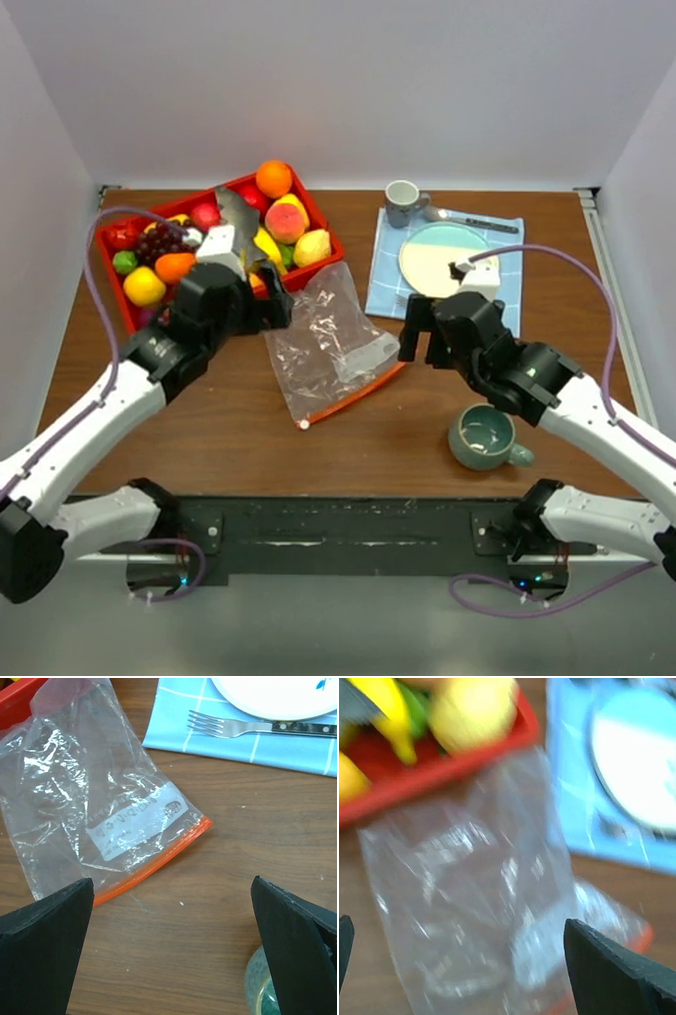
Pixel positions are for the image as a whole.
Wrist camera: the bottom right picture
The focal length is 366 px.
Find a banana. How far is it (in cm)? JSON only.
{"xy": [382, 687], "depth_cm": 29.6}
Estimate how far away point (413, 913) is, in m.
0.352
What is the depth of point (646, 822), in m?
0.463
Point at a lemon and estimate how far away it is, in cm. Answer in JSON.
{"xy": [471, 701], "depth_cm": 31.2}
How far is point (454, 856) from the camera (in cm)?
37.7
